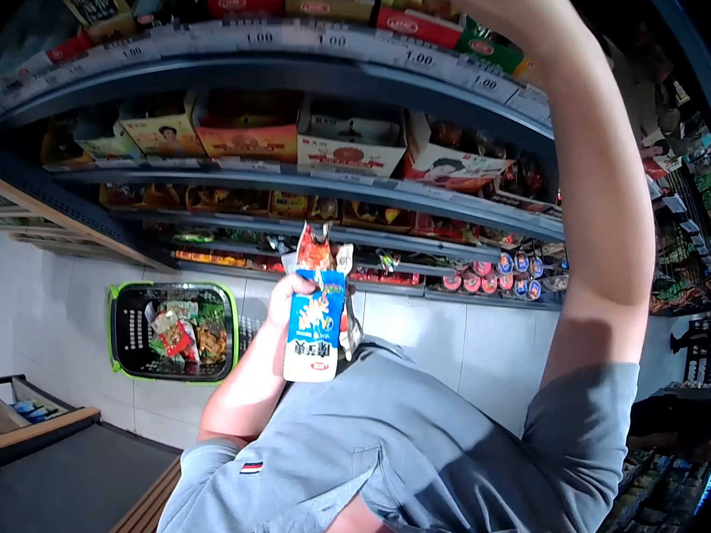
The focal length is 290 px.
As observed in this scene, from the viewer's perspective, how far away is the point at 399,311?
56.68 inches

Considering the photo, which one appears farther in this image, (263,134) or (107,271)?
(107,271)

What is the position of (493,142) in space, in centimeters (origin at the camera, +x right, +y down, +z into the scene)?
(21.1, -18.4, 36.7)

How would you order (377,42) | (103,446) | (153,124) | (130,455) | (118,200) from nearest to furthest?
1. (377,42)
2. (153,124)
3. (118,200)
4. (103,446)
5. (130,455)

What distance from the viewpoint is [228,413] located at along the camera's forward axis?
347 millimetres

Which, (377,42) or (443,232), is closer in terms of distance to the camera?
(377,42)

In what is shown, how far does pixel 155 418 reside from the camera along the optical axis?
1.058m

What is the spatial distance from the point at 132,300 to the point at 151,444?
85.5 cm

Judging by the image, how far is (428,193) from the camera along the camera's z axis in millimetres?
462

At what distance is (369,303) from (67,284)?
1645mm

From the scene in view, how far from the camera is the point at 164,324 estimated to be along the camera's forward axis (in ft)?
3.284

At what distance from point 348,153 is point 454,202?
205 millimetres

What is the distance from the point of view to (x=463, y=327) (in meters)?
1.453

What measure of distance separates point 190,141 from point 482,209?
51.6 cm

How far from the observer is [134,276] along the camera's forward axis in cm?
117.3

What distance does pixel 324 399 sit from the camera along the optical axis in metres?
0.349

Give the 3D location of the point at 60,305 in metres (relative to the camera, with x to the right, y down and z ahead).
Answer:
(-1.610, 0.215, 0.939)

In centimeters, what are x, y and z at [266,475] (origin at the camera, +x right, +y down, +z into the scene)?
(-7.5, 19.1, 20.2)

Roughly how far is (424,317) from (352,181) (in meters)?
1.144

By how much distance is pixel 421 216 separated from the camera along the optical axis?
68.4 centimetres

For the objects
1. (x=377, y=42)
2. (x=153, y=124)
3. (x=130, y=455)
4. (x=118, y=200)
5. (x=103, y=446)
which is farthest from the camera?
(x=130, y=455)

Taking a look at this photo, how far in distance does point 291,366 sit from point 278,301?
89mm
